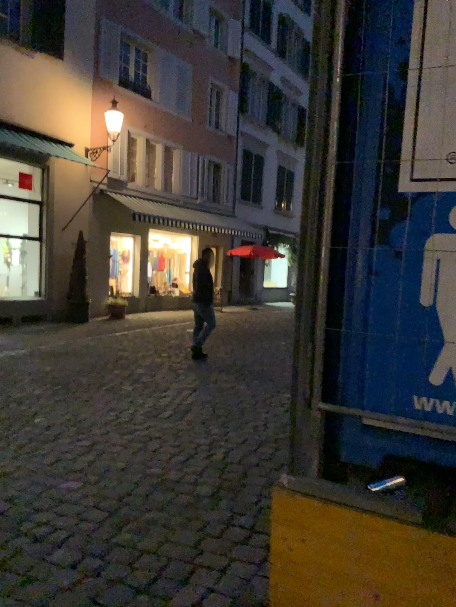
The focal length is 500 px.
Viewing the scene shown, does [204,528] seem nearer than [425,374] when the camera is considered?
No

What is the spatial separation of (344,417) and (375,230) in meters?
0.71

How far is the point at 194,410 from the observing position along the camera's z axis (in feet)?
15.4

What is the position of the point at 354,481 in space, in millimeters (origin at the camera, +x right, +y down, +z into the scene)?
(482, 702, 1913)

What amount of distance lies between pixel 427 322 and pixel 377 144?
664 millimetres

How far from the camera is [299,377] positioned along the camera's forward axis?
1916 millimetres

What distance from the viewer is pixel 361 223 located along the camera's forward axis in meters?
1.88

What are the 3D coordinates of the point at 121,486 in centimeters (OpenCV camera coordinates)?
(-65, 117, 311)

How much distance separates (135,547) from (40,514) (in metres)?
0.68

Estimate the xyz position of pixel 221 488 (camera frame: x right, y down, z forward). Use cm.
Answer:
(-4, 116, 305)

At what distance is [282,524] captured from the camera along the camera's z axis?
188 centimetres

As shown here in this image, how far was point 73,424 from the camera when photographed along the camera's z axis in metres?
4.28

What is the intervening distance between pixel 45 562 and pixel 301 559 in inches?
48.4

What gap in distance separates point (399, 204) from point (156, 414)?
3321 mm

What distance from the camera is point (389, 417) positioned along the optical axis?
183 centimetres

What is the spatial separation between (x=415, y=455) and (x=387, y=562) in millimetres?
368

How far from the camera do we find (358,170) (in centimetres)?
190

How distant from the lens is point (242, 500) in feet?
9.50

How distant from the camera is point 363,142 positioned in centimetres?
188
